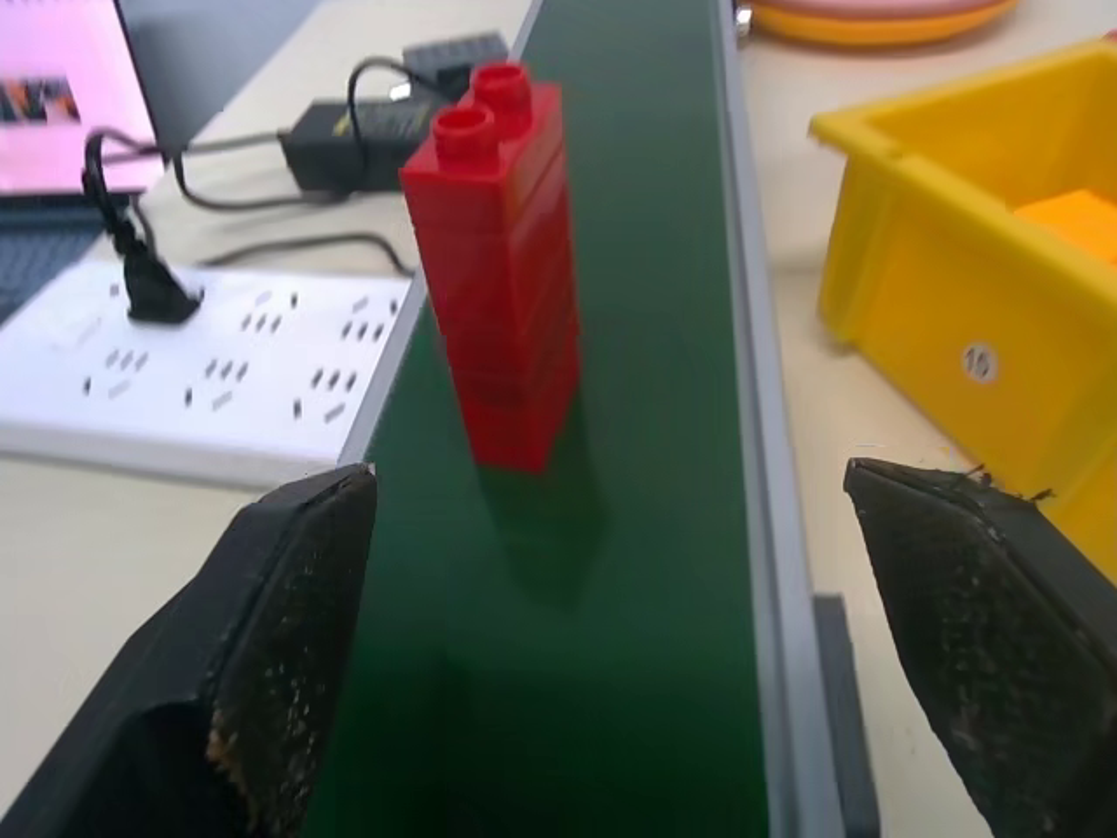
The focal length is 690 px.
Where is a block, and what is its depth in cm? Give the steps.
Pixel: (498, 290)
Edge pixels: (476, 70), (507, 467)
Size in the image = √((507 − 476)² + (467 − 70)²) = 398 px
Actual size ≈ 7.5 cm
Depth = focal length × actual size ÷ size in the image = 690 × 7.5 ÷ 398 = 13.0 cm
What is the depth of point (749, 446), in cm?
14.7
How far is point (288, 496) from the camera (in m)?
0.080
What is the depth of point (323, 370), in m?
0.261
